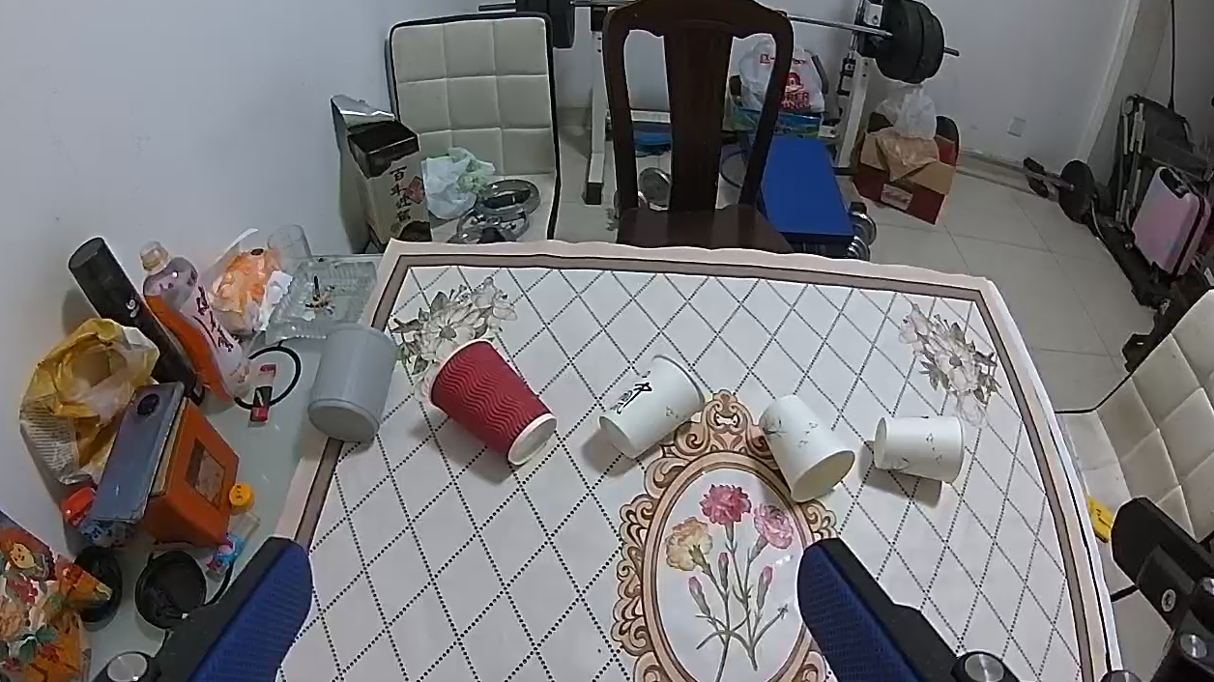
Once the image is turned upside down by a half-turn rotation, is the dark wooden chair located at (696, 119) on the left or right of the red ribbed cup located at (490, 399)?
left
If the arm picks up objects in order from the left of the image to the right, which does it grab first, the dark wooden chair located at (696, 119) or the grey cup located at (352, 383)?
the grey cup
